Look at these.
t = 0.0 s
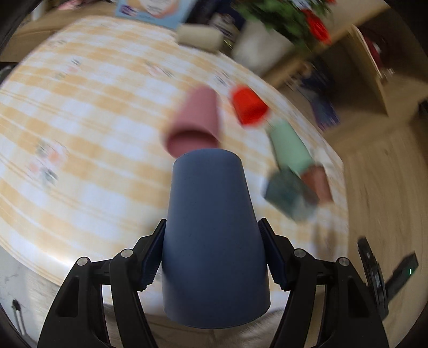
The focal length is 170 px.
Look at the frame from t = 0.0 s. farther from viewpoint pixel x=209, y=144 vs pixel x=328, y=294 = pixel x=209, y=144
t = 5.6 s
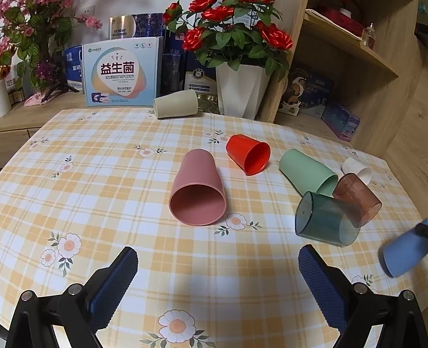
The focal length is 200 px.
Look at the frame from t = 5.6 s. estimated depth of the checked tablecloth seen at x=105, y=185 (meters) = 0.296
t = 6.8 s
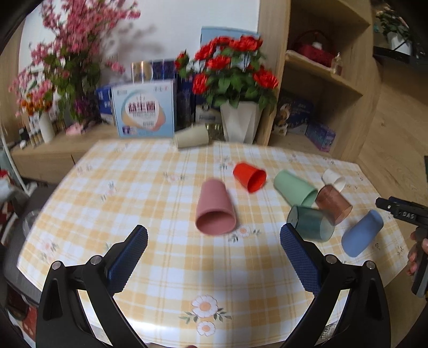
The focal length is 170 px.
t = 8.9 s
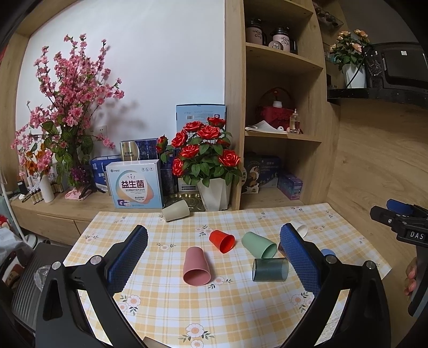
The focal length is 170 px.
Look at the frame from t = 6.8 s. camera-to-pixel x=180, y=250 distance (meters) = 0.271
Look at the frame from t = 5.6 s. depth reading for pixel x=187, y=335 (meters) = 0.155
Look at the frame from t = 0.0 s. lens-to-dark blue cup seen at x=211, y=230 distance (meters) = 0.082
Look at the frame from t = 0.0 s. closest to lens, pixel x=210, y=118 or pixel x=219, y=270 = pixel x=219, y=270
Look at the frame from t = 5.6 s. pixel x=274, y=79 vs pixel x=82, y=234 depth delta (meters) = 0.287
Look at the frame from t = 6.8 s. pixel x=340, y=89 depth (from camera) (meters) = 0.549
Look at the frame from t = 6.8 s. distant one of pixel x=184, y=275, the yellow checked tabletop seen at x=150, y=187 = yellow checked tabletop seen at x=150, y=187
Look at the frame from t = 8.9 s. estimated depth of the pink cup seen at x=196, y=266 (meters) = 0.364
